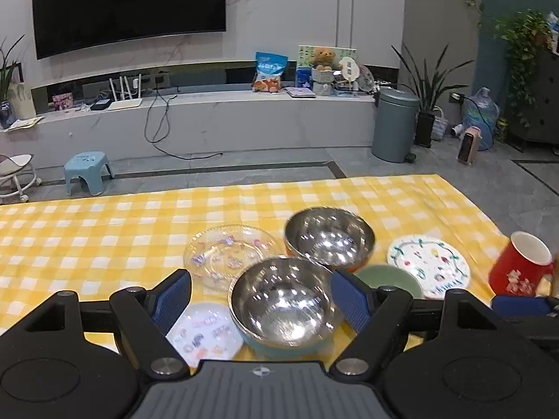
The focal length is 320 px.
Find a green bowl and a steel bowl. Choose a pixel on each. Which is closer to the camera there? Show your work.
Green bowl: at (377, 274), depth ≈ 38.0 cm
Steel bowl: at (333, 238), depth ≈ 44.4 cm
Comparison: 38.0 < 44.4
Closer: green bowl
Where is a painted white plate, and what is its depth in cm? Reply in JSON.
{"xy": [439, 267], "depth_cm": 43.9}
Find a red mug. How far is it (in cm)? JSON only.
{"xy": [518, 270], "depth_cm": 33.0}
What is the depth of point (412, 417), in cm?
4.1
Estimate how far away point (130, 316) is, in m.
0.079
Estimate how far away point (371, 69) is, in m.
1.891
